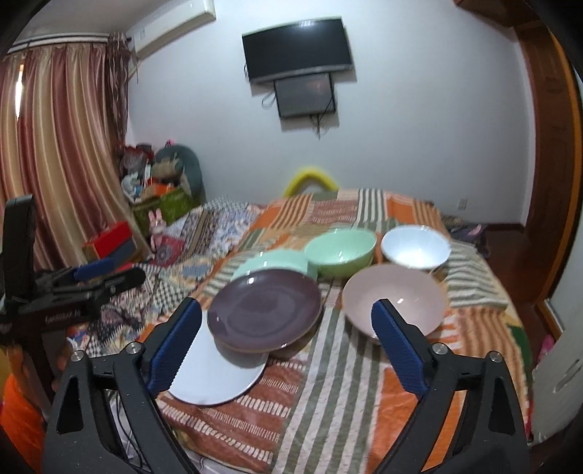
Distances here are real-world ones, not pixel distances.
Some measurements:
Question: What's the straight distance from pixel 176,323 over to pixel 282,251?
Answer: 17.4in

Question: From the camera, how far is pixel 132,257?
Answer: 39.7in

Question: Is distance camera to pixel 338,226 smaller than 16in?
Answer: no

Question: Let me know the depth of pixel 323,70.
Answer: 45.8in

Question: how far between pixel 132,257 and pixel 139,164
Answer: 42.8in

Question: Now find how far pixel 323,70 is from pixel 338,226.
Answer: 46.9in

